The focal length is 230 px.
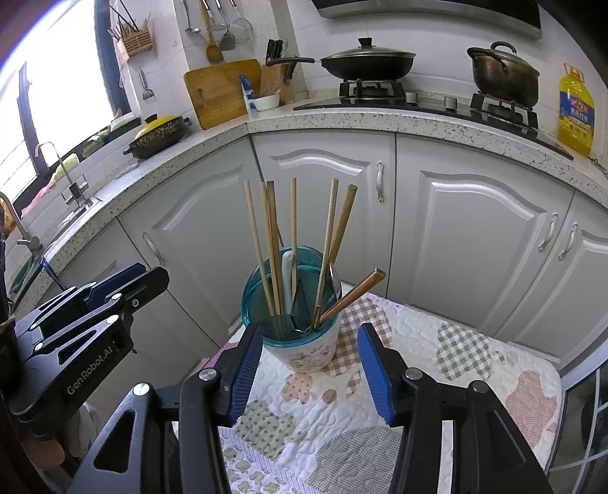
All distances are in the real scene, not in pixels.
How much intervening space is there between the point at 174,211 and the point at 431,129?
0.627m

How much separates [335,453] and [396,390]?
0.243 metres

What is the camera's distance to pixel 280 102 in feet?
2.595

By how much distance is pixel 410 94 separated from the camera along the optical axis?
0.400 meters

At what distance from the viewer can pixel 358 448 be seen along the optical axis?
226 mm

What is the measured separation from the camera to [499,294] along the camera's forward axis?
0.504 m

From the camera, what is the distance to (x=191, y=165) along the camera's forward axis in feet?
1.699

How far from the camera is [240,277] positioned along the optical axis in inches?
32.64

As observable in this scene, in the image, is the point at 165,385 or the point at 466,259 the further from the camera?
the point at 165,385

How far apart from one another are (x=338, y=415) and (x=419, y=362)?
0.452 ft

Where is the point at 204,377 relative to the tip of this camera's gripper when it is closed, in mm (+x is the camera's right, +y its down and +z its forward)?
(-36, 1, -60)

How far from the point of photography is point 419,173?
1.482ft

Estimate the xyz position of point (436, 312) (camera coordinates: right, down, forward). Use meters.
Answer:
(0.451, 0.150, 0.718)

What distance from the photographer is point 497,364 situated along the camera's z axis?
24.6 centimetres

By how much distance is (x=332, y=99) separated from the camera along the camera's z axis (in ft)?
2.035

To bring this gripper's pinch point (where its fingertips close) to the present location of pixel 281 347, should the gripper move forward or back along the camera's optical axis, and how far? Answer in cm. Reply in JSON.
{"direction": "forward", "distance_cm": 10.4}

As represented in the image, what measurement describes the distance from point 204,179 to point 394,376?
654 millimetres

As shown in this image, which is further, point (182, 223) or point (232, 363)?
point (182, 223)

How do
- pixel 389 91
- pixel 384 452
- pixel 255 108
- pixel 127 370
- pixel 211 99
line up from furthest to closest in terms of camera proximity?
1. pixel 255 108
2. pixel 211 99
3. pixel 389 91
4. pixel 127 370
5. pixel 384 452

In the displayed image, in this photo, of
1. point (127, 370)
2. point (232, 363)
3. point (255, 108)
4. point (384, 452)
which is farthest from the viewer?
point (255, 108)

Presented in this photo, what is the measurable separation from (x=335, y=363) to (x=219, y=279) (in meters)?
0.547

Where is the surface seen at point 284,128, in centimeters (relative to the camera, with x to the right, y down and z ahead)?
(-5.7, -37.3, 53.5)

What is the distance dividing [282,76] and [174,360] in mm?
1157

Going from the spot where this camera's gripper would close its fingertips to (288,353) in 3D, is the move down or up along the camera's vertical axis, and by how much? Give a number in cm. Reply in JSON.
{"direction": "down", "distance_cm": 5.5}

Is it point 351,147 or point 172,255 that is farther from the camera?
point 172,255

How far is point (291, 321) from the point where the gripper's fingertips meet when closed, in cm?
15.4

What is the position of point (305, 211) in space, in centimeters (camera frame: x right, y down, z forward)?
(-0.3, -19.1, 75.4)
